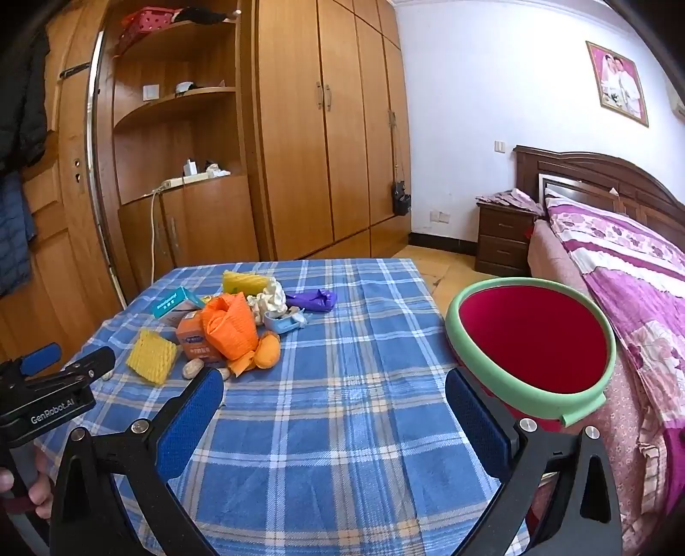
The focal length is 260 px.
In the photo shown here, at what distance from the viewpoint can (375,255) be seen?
1814mm

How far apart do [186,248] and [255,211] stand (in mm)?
312

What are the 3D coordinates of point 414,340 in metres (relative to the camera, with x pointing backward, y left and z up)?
(-0.300, -0.092, -0.056)

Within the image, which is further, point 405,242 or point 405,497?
point 405,242

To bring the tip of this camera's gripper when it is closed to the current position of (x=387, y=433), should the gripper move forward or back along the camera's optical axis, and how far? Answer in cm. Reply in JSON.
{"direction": "forward", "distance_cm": 6.2}

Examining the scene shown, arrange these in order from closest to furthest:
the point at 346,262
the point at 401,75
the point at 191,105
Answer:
1. the point at 346,262
2. the point at 191,105
3. the point at 401,75

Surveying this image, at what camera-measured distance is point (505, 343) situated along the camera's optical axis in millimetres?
385

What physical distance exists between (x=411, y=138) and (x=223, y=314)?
7.490 feet

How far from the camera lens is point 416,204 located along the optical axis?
7.203ft

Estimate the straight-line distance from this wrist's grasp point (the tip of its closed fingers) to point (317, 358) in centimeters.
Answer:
16.0

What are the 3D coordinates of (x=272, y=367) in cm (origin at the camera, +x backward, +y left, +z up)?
(-27.2, 6.9, -8.1)

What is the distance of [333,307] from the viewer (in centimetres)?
38.0

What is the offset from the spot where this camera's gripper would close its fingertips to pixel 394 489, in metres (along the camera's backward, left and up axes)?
(-0.015, -0.040, -0.102)

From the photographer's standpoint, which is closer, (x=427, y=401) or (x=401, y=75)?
(x=427, y=401)

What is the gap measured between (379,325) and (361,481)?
0.670 feet

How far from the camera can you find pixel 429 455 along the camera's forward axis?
16.7 centimetres

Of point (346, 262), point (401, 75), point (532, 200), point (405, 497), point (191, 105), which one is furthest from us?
point (401, 75)

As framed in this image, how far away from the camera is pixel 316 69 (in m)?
0.920

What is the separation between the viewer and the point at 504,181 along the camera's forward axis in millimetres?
1654

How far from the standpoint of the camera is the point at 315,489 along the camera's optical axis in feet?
0.493

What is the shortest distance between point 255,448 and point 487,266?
195.7 centimetres

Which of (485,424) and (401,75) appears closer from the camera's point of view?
(485,424)

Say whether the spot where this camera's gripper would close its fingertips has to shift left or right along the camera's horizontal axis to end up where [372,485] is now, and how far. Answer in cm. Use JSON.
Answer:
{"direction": "right", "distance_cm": 2.4}

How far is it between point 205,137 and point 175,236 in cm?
53.4

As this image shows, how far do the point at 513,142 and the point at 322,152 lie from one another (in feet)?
5.112

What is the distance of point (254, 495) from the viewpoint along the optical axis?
143 mm

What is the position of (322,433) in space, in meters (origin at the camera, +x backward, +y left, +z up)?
(-0.196, 0.012, -0.115)
